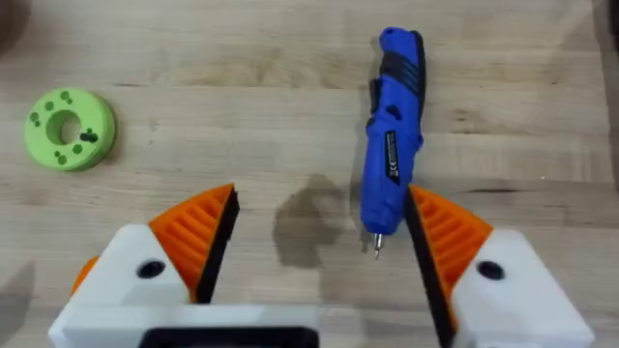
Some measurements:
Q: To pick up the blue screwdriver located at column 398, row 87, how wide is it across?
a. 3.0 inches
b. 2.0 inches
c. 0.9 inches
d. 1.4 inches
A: b.
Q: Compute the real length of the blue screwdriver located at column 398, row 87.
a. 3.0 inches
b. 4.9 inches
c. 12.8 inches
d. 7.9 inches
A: d.
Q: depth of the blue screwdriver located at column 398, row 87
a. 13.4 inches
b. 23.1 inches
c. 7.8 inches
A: a.
